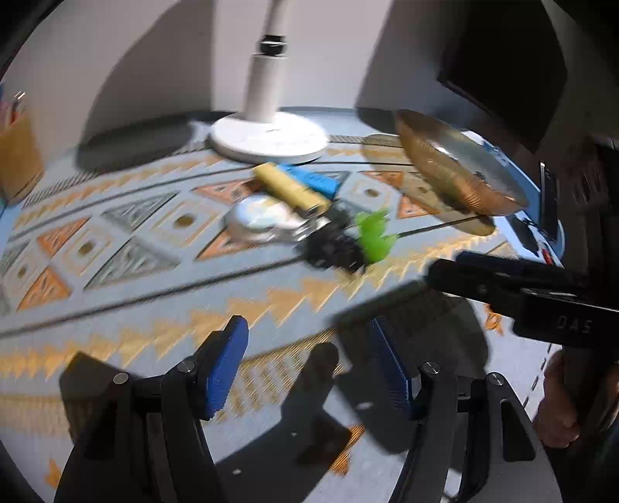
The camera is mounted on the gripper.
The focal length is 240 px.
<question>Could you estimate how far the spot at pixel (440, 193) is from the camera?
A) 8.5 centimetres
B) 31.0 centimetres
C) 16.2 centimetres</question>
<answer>B</answer>
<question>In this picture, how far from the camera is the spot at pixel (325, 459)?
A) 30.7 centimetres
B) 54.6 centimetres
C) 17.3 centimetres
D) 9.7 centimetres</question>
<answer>D</answer>
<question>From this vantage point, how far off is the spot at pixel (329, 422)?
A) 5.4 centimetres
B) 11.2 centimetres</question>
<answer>B</answer>
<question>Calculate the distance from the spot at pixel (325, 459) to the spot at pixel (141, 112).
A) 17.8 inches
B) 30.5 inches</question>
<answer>A</answer>
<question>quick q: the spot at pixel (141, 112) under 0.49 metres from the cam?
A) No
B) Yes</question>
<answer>B</answer>
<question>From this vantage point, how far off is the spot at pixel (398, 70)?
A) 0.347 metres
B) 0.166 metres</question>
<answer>A</answer>
